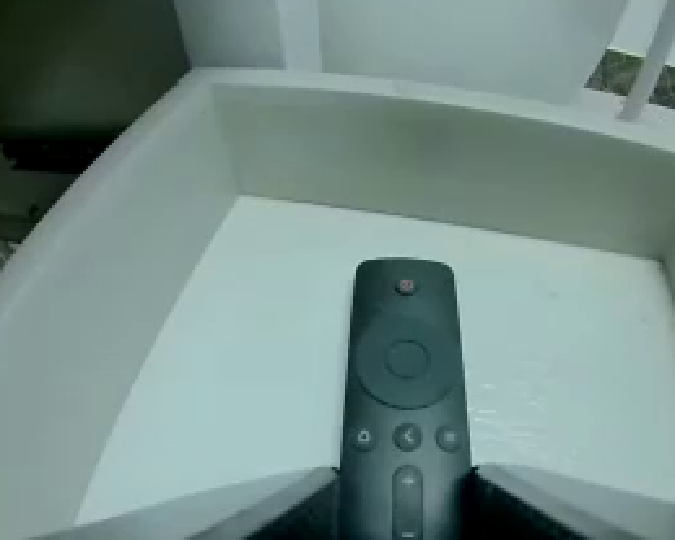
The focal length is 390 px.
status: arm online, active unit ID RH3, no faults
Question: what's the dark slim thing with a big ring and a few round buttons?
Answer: a remote control

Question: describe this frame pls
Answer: A gripper is positioned at a dark remote control that lies in a white open drawer or tray.

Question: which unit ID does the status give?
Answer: RH3

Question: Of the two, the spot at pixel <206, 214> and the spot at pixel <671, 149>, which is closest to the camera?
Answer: The spot at pixel <671, 149>.

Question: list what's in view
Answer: remote control, white open drawer or tray, gripper fingers

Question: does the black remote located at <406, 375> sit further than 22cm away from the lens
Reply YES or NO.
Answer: NO.

